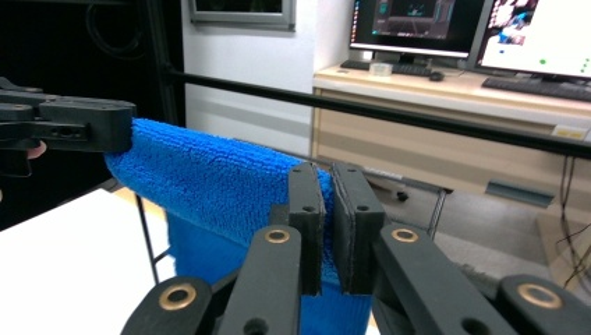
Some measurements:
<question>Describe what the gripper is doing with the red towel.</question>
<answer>The towel is blue, not red, and the gripper's jaws are pinching it.</answer>
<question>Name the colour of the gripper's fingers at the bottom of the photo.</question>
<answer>Black or dark grey</answer>
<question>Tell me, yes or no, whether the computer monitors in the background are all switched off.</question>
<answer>No, they are on.</answer>
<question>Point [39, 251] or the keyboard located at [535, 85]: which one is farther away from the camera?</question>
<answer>the keyboard located at [535, 85]</answer>
